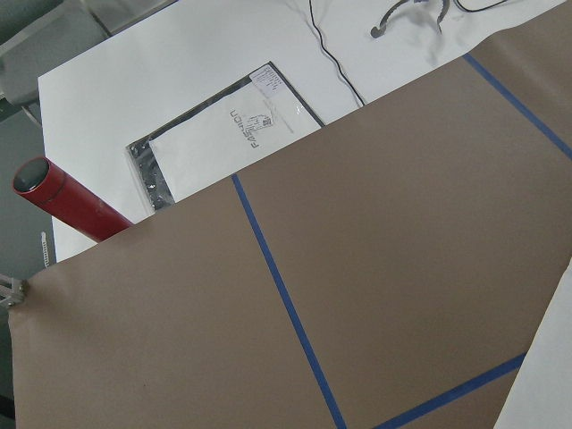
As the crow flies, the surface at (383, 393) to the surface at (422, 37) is 67.1 centimeters.
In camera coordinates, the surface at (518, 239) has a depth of 49.0 centimeters.
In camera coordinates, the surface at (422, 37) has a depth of 81.3 centimeters.
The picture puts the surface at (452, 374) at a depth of 44.4 centimeters.
